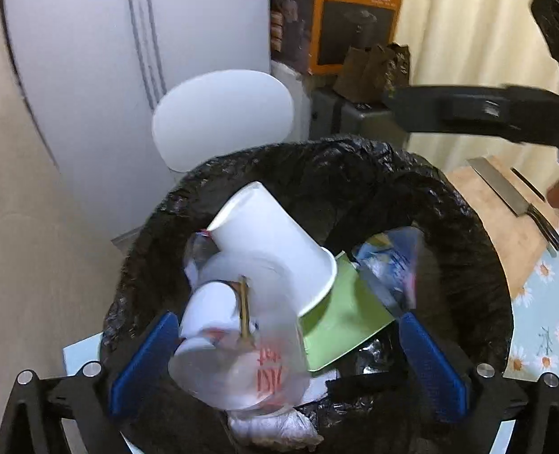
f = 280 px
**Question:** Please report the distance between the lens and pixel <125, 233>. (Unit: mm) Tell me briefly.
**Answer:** Pixel <125, 233> sits 1268 millimeters from the camera.

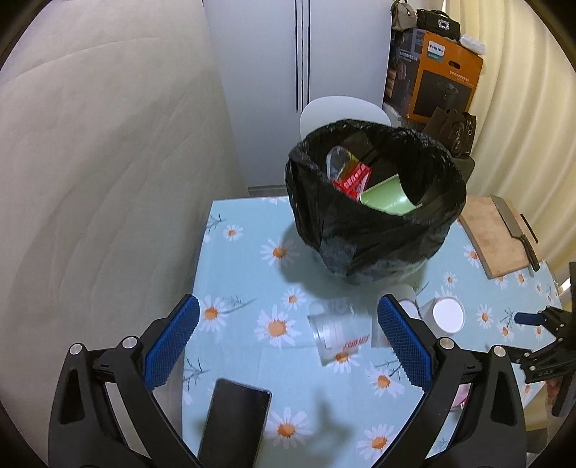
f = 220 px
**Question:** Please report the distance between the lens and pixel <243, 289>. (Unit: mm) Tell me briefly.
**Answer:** Pixel <243, 289> sits 345 millimeters from the camera.

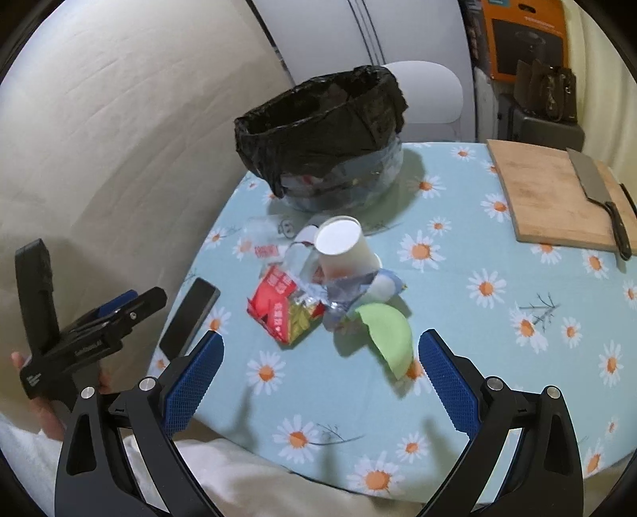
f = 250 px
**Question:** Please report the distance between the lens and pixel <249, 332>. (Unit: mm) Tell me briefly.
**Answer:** Pixel <249, 332> sits 338 millimeters from the camera.

